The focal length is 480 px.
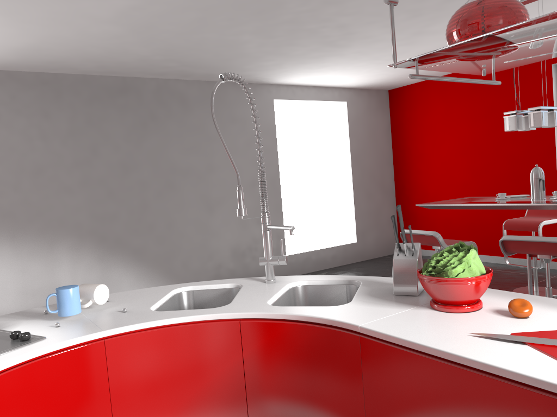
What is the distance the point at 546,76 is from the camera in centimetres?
562

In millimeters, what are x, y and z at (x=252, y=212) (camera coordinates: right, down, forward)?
(-333, 46, 6225)

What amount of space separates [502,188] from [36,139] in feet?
18.0

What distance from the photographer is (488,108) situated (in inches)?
246

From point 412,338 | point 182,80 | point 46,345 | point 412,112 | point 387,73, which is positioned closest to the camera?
point 412,338

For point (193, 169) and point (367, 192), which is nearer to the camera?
point (193, 169)

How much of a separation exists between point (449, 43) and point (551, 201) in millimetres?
2821

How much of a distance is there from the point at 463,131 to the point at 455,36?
571 cm

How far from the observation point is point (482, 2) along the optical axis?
1244 mm

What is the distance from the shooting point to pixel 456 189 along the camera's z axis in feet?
22.2

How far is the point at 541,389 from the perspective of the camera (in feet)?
3.31

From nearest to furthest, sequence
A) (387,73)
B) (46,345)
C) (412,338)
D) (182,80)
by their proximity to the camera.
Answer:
1. (412,338)
2. (46,345)
3. (182,80)
4. (387,73)

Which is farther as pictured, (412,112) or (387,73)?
(412,112)

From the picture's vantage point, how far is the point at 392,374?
4.39ft

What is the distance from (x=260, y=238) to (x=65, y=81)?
2.91 meters

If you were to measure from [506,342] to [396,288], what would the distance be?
22.0 inches

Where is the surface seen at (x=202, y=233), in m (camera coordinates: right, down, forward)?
(-0.92, 0.31, 5.83)

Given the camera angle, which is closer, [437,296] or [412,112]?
[437,296]

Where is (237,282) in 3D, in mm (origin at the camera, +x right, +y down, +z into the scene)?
(-187, 338, 2198)

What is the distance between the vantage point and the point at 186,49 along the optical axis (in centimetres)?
444

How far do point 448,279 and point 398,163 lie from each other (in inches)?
251

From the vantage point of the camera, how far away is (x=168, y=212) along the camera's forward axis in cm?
559

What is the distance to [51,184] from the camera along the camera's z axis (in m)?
4.89
